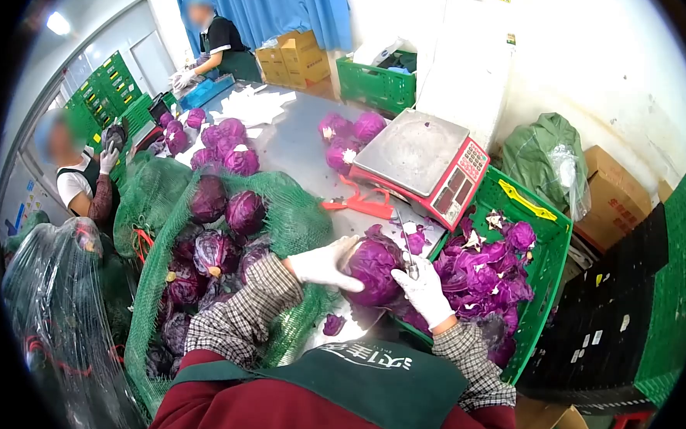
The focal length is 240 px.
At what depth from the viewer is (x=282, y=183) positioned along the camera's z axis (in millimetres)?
591

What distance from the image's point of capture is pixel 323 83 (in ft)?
6.81

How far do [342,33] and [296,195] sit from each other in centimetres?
174.7

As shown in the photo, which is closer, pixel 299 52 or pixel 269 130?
pixel 269 130

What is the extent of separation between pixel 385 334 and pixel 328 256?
19.6 cm

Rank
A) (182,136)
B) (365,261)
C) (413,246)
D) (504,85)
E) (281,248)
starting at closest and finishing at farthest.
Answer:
(365,261) < (281,248) < (413,246) < (504,85) < (182,136)

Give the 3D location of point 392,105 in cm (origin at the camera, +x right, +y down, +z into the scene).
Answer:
(30.3, -68.5, 135.3)

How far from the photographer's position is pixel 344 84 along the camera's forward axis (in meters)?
1.54

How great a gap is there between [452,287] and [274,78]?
2464 millimetres

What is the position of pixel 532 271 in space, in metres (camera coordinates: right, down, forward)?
(0.710, 0.216, 0.661)

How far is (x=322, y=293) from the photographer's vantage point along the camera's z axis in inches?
19.72

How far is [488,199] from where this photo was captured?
2.648 feet

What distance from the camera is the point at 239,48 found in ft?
4.30

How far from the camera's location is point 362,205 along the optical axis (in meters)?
0.64

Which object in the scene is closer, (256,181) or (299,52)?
(256,181)

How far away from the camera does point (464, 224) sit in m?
0.68

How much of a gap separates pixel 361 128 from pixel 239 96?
86.9 centimetres

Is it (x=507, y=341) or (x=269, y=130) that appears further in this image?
(x=269, y=130)

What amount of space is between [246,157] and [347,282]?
22.10 inches

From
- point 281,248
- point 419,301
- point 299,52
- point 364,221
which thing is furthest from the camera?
point 299,52

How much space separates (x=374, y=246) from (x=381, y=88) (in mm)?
1236

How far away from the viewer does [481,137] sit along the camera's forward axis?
1078 millimetres

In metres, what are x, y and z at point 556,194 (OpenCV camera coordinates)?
(0.956, -0.088, 0.740)
